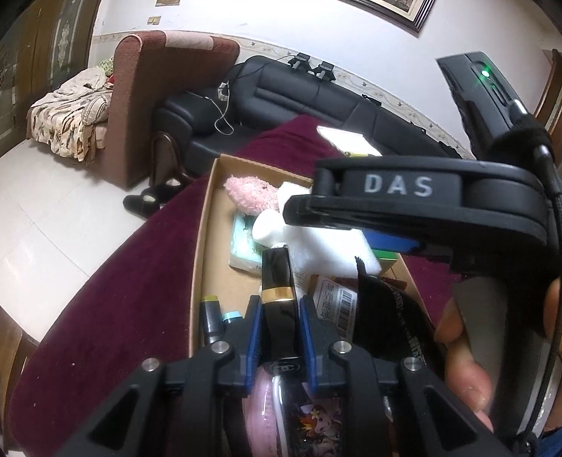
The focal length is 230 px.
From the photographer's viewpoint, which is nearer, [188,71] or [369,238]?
[369,238]

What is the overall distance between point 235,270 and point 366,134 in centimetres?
144.3

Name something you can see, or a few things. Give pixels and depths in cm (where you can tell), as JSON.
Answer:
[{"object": "gold band", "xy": [277, 289]}, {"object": "cardboard box", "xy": [204, 228]}, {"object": "black pouch", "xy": [385, 319], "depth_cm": 12.2}, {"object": "pink plush toy", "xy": [249, 194], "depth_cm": 18.4}, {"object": "teal packet", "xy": [244, 247], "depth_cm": 17.6}]

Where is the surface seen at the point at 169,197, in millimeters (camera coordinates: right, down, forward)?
(-633, -183, 1199)

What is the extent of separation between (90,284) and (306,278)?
0.167 meters

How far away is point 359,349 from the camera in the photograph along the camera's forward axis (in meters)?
0.074

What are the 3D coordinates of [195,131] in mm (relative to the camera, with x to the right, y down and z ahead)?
(-435, -496, 1050)

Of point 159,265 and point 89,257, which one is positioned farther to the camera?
point 89,257

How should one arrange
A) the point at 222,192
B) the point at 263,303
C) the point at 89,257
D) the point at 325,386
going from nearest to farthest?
the point at 325,386, the point at 263,303, the point at 222,192, the point at 89,257

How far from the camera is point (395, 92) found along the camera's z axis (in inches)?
52.33

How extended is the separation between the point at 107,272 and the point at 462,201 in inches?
8.46

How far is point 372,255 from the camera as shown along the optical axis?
0.162m

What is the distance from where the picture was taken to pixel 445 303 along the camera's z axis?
10.52 inches

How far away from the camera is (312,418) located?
83mm

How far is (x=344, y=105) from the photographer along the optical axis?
1.293 metres

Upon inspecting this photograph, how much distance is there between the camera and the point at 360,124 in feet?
4.328

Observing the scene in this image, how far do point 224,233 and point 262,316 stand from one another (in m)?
0.115

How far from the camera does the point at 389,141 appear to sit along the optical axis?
133.7 cm
